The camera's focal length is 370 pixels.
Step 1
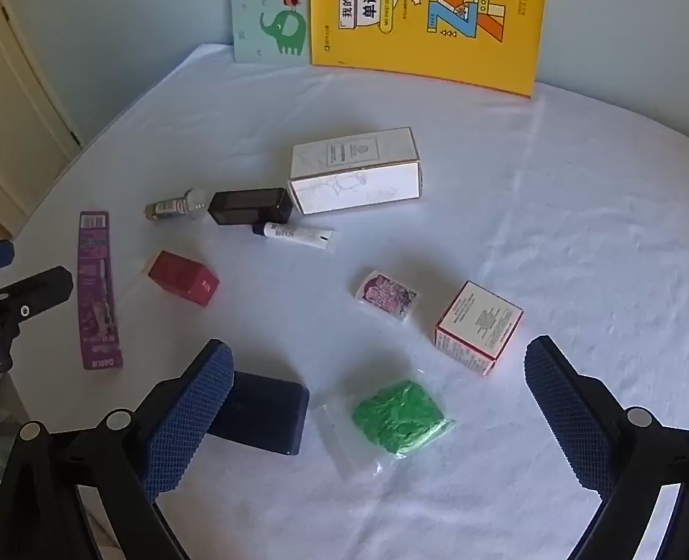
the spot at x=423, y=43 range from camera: 39.2 cm
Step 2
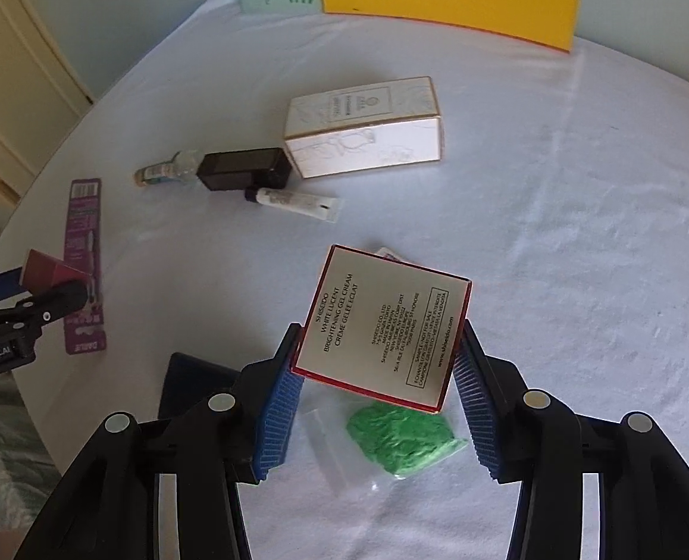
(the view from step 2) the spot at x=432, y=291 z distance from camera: 10.3 cm
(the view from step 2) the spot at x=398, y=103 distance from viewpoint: 22.7 cm
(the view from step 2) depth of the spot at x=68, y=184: 39.0 cm
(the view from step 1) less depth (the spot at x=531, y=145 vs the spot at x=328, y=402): the spot at x=328, y=402
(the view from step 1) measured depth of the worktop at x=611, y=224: 26.7 cm
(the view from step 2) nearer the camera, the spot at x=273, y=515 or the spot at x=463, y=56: the spot at x=273, y=515
